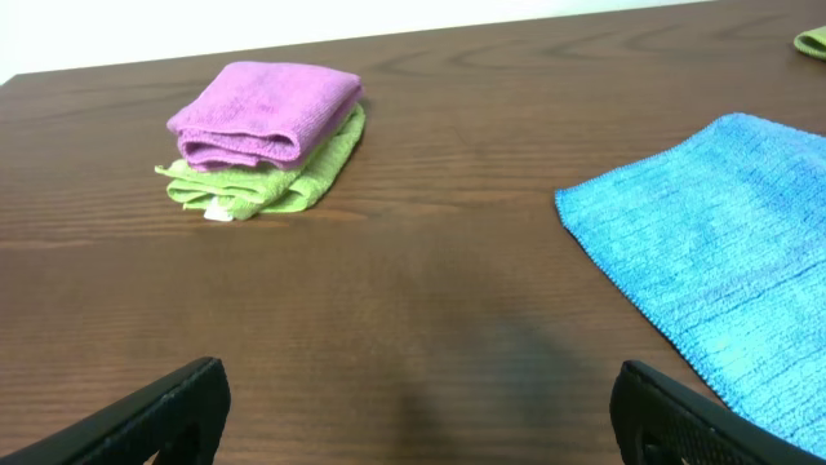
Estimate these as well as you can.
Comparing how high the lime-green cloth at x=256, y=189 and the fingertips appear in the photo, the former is higher.
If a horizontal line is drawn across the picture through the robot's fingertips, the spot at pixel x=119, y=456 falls below it.
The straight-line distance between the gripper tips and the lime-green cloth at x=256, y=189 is 0.251 m.
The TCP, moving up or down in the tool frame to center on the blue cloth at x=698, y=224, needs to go 0.047 m down.
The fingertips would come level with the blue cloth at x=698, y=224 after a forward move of 0.188 m.
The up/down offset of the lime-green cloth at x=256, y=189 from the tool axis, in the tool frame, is 0.034 m down.
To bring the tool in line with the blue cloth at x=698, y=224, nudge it right.
